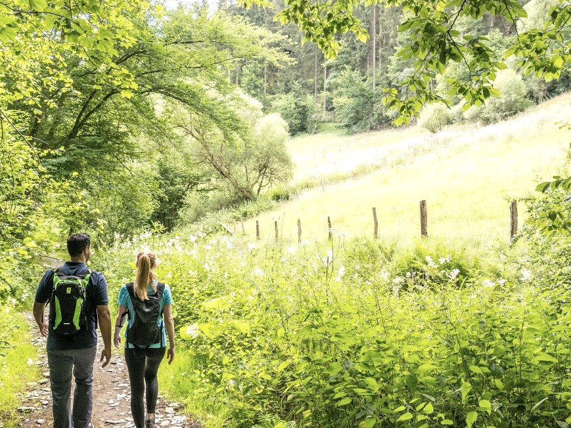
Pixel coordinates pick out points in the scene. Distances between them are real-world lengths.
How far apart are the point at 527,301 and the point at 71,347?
4694mm

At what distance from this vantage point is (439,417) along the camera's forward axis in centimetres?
313

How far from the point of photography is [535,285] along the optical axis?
22.8 ft

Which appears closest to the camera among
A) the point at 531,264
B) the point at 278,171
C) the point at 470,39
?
the point at 470,39

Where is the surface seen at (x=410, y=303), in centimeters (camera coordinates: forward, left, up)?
(503, -141, -101)

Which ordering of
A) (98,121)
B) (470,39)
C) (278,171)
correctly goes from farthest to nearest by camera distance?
(278,171) > (98,121) > (470,39)

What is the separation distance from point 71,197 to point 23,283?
148 inches

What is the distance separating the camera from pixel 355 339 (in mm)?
3681

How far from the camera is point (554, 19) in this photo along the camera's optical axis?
3662 mm

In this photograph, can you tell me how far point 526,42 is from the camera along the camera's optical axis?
4.16 metres

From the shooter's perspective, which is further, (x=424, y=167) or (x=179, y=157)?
(x=424, y=167)

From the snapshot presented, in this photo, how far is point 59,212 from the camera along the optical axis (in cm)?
1035

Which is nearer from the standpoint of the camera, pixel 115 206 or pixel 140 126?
pixel 140 126

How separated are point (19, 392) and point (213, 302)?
3098 millimetres

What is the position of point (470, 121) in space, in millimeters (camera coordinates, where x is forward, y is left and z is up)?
(45194, -18654, 9440)

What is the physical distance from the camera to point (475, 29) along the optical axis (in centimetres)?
5948

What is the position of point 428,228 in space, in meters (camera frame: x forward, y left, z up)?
(17.17, -5.49, -0.54)

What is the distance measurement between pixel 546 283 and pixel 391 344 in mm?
3884

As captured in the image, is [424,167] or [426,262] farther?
[424,167]

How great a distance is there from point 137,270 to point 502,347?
11.4 feet

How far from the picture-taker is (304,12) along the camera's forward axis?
5177 mm

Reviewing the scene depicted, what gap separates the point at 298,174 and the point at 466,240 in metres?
27.0

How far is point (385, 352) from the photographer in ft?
11.2
